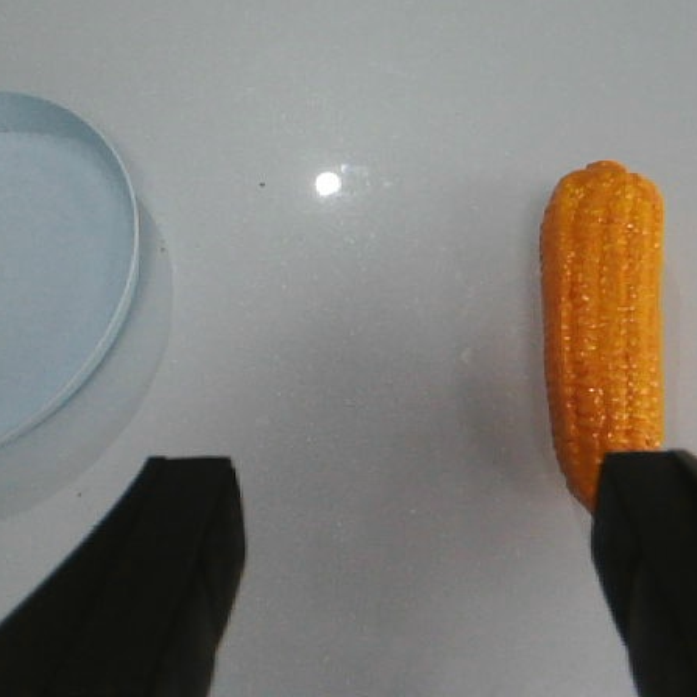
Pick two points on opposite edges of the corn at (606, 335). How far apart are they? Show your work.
Physical size ≈ 4.1 cm
Endpoints: (544, 335), (660, 335)
Size in pixels = 660 - 544 = 116 px
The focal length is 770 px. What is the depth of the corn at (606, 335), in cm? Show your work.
Distance = focal length * physical size / size in pixels = 770 * 4.1 / 116 = 27.2 cm
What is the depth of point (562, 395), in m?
0.276
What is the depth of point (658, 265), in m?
0.288
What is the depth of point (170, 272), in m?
0.350
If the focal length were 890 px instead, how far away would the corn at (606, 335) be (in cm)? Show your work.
Distance = focal length * physical size / size in pixels = 890 * 4.1 / 116 = 31.5 cm
